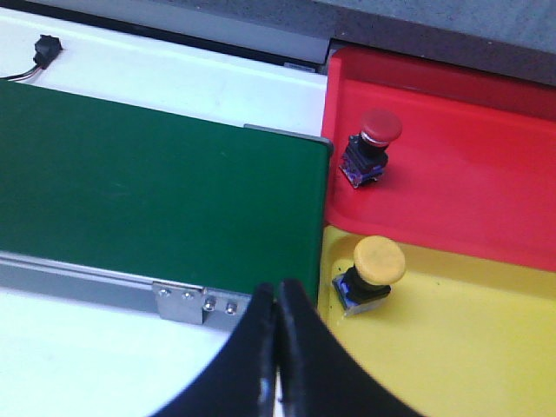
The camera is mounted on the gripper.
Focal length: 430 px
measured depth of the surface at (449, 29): 0.442 m.
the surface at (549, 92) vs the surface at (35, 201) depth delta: 0.190 m.
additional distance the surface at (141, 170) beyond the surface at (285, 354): 0.243 m.
